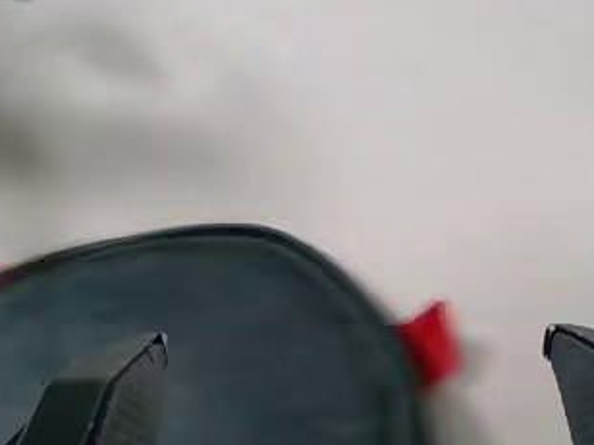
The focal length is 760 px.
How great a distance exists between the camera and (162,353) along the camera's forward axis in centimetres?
10.0

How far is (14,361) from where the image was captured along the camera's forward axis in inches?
9.38

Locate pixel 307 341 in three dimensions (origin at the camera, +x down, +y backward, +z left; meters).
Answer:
(0.035, -0.219, -0.003)

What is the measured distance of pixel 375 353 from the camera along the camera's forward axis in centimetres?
21.1

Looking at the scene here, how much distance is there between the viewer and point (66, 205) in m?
0.304

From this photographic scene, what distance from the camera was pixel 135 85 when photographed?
36.1 cm

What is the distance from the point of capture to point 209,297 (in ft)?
0.796

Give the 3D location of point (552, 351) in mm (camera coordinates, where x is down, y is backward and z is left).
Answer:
(18, -105, -36)

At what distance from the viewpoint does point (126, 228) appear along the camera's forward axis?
0.953 feet

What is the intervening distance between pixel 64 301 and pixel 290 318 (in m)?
0.079

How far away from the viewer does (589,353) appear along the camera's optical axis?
0.304ft

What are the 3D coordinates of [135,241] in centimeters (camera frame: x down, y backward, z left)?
(0.7, -26.1, 5.5)

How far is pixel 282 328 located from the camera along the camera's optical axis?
0.740ft
